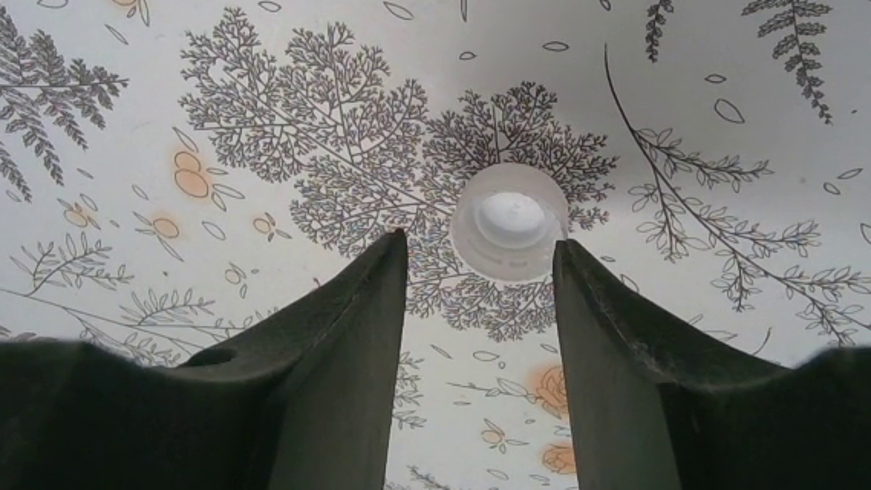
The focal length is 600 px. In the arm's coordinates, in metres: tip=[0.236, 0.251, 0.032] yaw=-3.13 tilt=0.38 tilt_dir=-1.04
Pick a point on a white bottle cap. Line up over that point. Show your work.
White bottle cap: at (512, 222)
Spot straight below the gripper: (489, 219)
Gap right in the image ≈ 0.006 m
Gap up in the image ≈ -0.001 m
Image right, in the arm's axes = (cos(yaw), sin(yaw)) = (cos(-3.13), sin(-3.13)) = (-1.000, -0.012)
Image up, in the arm's axes = (-sin(yaw), cos(yaw)) = (0.012, -1.000)
Move = gap right × image right + gap up × image up = 0.006 × (-1.000, -0.012) + (-0.001) × (0.012, -1.000) = (-0.006, 0.001) m
Goal = tip + move = (0.236, 0.251) + (-0.006, 0.001) = (0.230, 0.252) m
Length of the move = √((-0.006)² + 0.001²) = 0.006 m
Lined up to begin with (within 0.02 m)? 0.006 < 0.02, so yes
